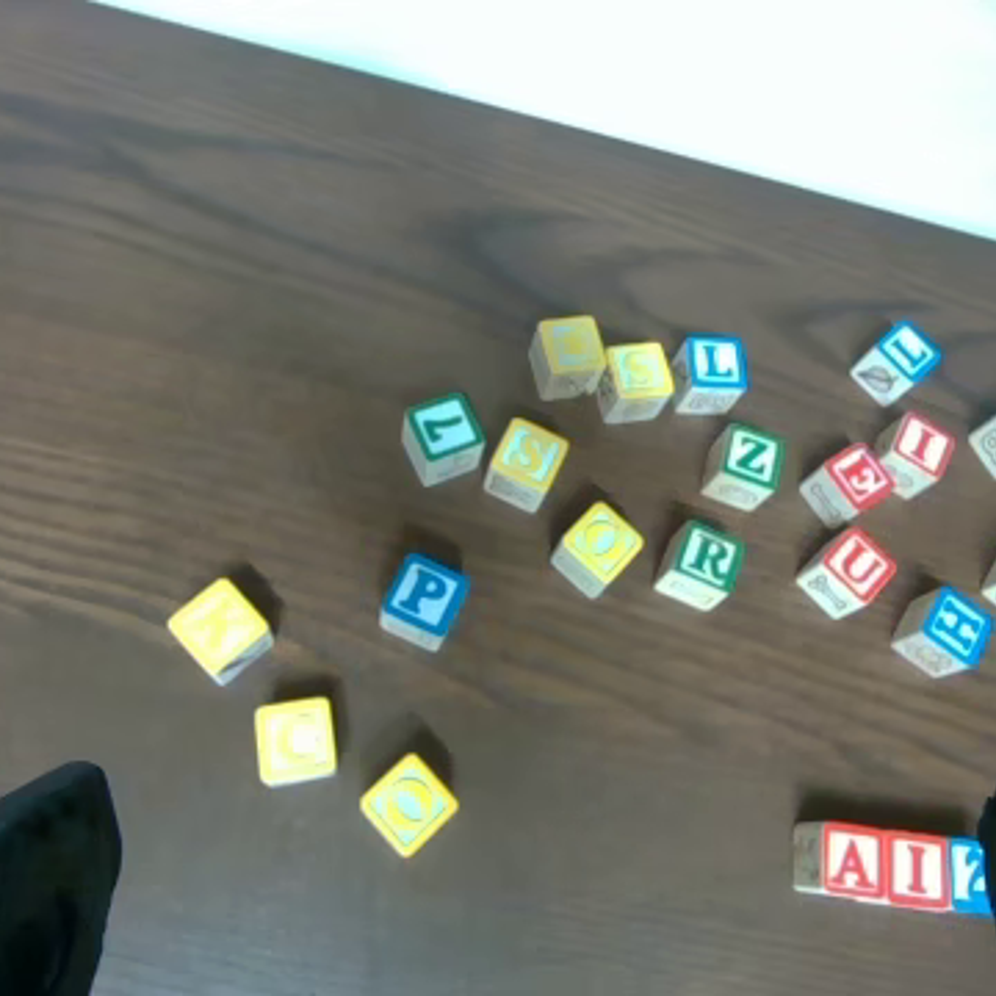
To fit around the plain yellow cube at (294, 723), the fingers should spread 2.9 cm.
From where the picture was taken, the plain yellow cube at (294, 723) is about 36.5 cm away.
